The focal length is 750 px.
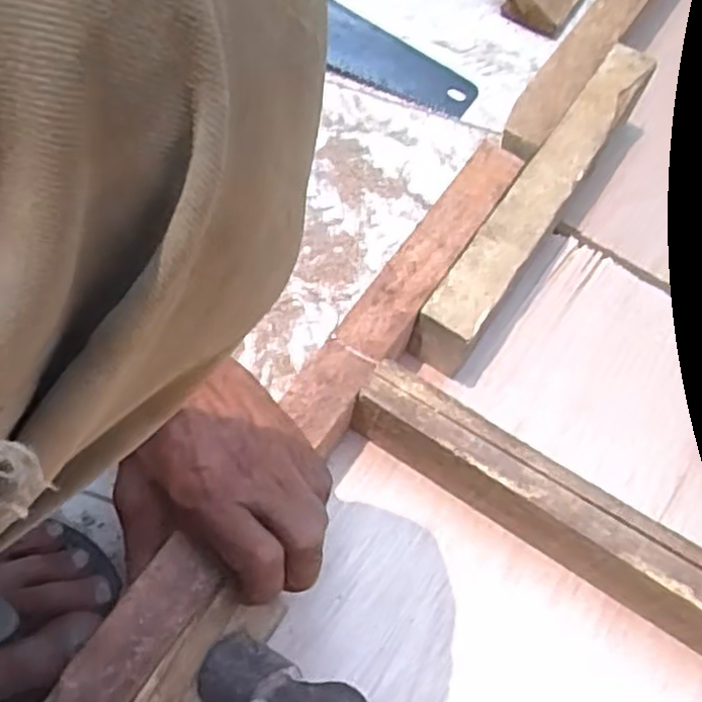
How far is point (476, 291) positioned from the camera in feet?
1.57

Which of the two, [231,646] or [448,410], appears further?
[448,410]

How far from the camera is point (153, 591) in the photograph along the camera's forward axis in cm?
37.6

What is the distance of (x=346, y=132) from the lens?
63.6 centimetres

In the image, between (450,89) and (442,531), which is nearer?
(442,531)

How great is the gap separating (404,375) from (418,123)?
29.2 centimetres

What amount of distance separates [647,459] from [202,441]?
292 mm

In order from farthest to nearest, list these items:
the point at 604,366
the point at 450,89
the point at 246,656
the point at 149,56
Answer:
1. the point at 450,89
2. the point at 604,366
3. the point at 246,656
4. the point at 149,56

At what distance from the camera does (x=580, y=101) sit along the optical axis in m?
0.56

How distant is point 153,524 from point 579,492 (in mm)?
233

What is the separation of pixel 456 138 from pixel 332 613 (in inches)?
16.12

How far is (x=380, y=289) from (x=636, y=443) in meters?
0.20

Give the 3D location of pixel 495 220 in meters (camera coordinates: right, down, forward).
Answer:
(0.097, -0.088, 0.507)

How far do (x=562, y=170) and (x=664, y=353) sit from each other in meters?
0.15

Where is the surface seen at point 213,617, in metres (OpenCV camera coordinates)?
(-0.069, 0.134, 0.377)

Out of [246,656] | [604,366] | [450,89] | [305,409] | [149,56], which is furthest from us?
[450,89]

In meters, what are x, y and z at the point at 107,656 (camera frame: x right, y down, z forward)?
(-0.116, 0.146, 0.359)

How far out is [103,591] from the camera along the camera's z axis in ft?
1.37

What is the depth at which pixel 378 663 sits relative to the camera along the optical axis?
41.5 centimetres

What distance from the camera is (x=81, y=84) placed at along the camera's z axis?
0.240ft

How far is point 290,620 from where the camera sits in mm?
430

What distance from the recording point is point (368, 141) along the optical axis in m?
0.63

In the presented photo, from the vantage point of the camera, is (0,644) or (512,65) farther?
(512,65)
